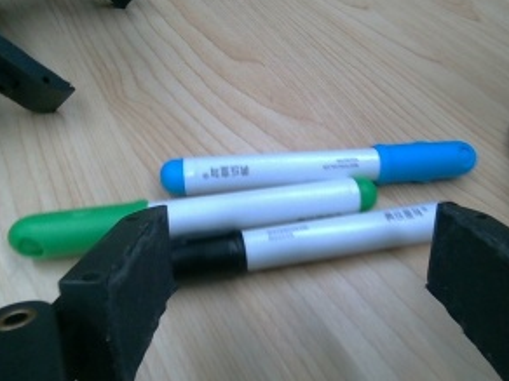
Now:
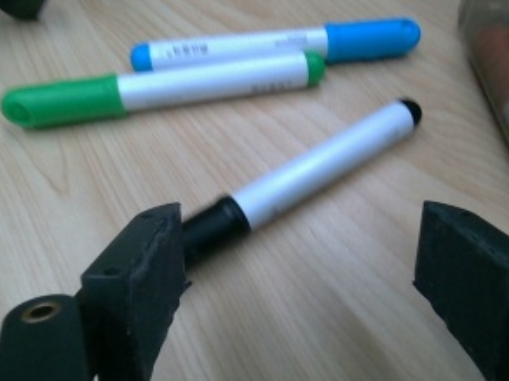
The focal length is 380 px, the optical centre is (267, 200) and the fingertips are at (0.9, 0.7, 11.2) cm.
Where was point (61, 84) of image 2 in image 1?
[83, 211]
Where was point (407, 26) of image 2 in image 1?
[463, 151]
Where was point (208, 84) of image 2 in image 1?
[249, 217]
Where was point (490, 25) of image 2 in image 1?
out of view
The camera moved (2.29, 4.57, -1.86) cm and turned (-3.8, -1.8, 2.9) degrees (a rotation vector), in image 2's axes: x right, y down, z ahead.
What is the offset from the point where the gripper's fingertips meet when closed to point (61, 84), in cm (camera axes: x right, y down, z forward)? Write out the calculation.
Match in image 1: (83, 211)
Lens distortion: small
Corrected for the turn = (83, 211) rotated by (3.8, 1.8, -2.9) degrees = (98, 195)
Shift in y = 195 − 84 = 111 px
Pixels from centre = 195 − 200 = -5 px
Depth = (focal length × move down − pixels from centre × move ahead) ÷ shift = (380 × 4.57 − (-5) × (-1.86)) ÷ 111 = (1736.6 − 9.3) ÷ 111 = 1727.3 ÷ 111 = 15.6 cm
Right of the camera = (x − centre x) × depth ÷ focal length = (61 − 267) × 15.6 ÷ 380 = -8.5 cm
Down from the camera = (y − centre y) × depth ÷ focal length = (84 − 200) × 15.6 ÷ 380 = -4.8 cm
Offset = (right, down, depth) − fingertips = (-8.5, -4.8, 15.6) − (0.9, 0.7, 11.2) = (-9.4, -5.5, 4.4) cm
Between the fingers? no
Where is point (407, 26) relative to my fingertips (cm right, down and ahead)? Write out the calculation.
Match in image 1: (463, 151)
Lens distortion: small
Corrected for the turn = (463, 151) rotated by (3.8, 1.8, -2.9) degrees = (477, 114)
Shift in y = 114 − 26 = 88 px
Pixels from centre = 114 − 200 = -86 px
Depth = (focal length × move down − pixels from centre × move ahead) ÷ shift = (380 × 4.57 − (-86) × (-1.86)) ÷ 88 = (1736.6 − 159.96) ÷ 88 = 1576.64 ÷ 88 = 17.9 cm
Right of the camera = (x − centre x) × depth ÷ focal length = (407 − 267) × 17.9 ÷ 380 = 6.6 cm
Down from the camera = (y − centre y) × depth ÷ focal length = (26 − 200) × 17.9 ÷ 380 = -8.2 cm
Offset = (right, down, depth) − fingertips = (6.6, -8.2, 17.9) − (0.9, 0.7, 11.2) = (5.7, -8.9, 6.7) cm
Between the fingers? no
